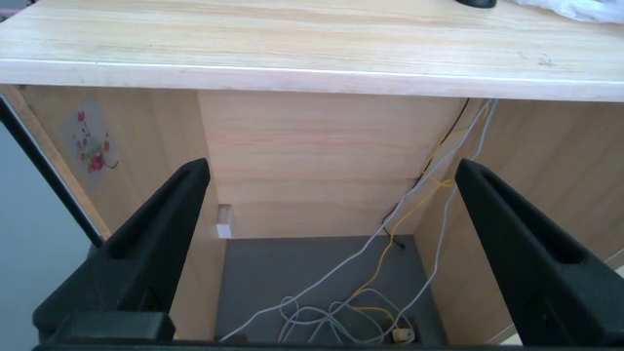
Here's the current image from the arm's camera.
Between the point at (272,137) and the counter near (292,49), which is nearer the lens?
The counter near (292,49).
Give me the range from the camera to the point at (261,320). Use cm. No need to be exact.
99 cm.
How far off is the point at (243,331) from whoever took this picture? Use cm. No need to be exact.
97 cm.
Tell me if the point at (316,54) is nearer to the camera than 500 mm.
Yes.
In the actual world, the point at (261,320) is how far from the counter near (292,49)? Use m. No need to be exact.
0.91 m.
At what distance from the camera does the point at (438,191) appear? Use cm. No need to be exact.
104 cm.
